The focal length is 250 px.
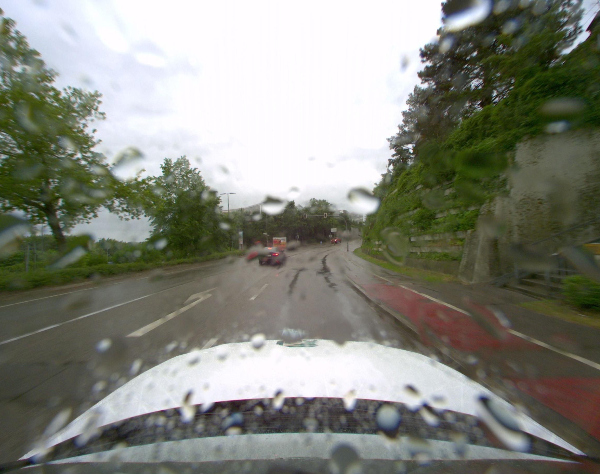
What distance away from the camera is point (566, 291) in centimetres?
504

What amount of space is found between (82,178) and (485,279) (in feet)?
49.6

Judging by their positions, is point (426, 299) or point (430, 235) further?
point (430, 235)

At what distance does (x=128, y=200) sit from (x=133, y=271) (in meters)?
3.92

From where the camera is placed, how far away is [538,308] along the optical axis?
5090 millimetres

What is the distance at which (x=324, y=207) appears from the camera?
3087 inches

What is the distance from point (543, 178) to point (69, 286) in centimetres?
1743

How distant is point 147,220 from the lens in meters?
21.0

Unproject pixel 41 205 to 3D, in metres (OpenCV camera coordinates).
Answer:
(-11.88, -1.41, 11.27)

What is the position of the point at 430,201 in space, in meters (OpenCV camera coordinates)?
(7.33, -1.98, 14.49)

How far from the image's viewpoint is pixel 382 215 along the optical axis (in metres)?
21.3

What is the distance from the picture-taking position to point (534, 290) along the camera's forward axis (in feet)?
21.0

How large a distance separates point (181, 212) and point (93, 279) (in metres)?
12.8

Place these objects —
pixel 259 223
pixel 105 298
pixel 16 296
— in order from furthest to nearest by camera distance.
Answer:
pixel 259 223
pixel 16 296
pixel 105 298

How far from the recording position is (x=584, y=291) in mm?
4718

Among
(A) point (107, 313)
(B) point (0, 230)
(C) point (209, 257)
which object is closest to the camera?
(A) point (107, 313)

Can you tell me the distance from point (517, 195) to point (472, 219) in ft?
4.97

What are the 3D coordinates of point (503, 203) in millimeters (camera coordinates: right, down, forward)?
(6817, -1110, 8678)

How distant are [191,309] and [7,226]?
13.3 metres

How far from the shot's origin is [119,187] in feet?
38.9

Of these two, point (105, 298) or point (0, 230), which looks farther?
point (0, 230)

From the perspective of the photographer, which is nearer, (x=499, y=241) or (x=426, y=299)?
(x=426, y=299)

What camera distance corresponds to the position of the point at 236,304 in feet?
21.5
